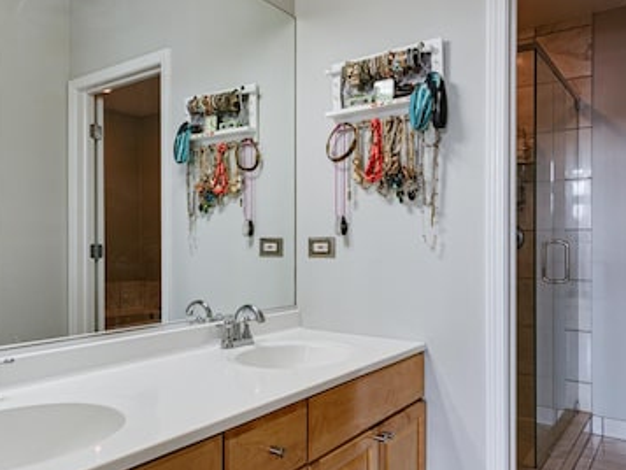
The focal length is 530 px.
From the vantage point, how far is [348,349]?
1.79 metres

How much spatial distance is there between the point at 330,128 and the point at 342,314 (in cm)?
73

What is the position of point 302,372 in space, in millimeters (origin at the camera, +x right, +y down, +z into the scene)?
(-33, 377, 1442)

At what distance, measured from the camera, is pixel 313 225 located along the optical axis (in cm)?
216

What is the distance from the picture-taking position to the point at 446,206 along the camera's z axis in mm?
1842

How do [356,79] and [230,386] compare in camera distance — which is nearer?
[230,386]

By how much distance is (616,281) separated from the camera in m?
3.22

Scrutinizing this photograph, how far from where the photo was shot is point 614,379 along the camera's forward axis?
323 cm

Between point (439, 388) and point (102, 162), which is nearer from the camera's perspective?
point (102, 162)

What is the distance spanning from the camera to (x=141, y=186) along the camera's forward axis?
1.70 m

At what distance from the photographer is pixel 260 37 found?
2129 millimetres

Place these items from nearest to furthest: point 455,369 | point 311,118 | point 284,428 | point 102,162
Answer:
point 284,428 → point 102,162 → point 455,369 → point 311,118

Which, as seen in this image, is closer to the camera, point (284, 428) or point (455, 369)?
point (284, 428)

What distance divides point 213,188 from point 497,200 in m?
1.01

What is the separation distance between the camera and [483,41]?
70.2 inches

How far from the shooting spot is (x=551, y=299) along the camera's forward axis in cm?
283

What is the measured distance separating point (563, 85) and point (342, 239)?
1.78 m

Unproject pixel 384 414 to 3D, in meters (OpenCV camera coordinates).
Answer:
(0.21, 0.55, 1.63)

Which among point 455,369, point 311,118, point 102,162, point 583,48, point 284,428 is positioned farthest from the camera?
point 583,48

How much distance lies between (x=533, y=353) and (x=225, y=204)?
62.1 inches

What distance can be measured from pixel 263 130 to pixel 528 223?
127 centimetres

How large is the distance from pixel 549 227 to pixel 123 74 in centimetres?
224

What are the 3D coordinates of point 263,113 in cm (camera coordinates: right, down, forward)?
(-20, -49, 213)
